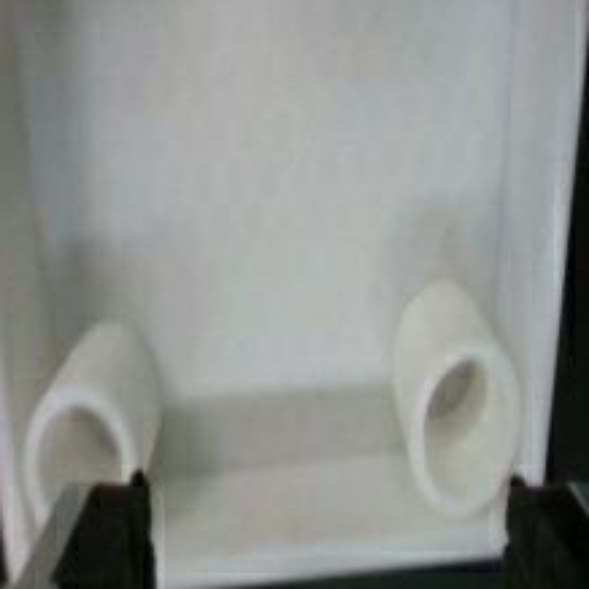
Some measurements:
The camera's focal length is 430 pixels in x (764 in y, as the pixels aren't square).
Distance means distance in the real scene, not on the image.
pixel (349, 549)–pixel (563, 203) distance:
9 cm
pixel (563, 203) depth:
12 cm
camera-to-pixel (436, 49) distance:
13 cm
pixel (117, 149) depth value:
14 cm
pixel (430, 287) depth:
15 cm
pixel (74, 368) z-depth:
13 cm
